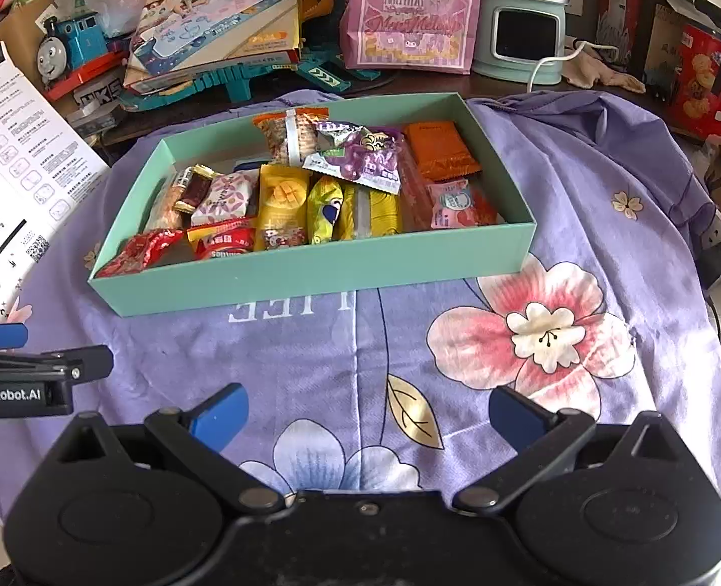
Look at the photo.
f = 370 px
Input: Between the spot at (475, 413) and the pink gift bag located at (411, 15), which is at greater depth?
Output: The pink gift bag located at (411, 15).
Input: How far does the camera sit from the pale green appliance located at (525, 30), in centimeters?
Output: 45.4 cm.
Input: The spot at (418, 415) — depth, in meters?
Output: 0.241 m.
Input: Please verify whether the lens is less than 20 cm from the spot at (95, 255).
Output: No.
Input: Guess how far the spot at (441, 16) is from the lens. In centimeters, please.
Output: 45.3 cm.
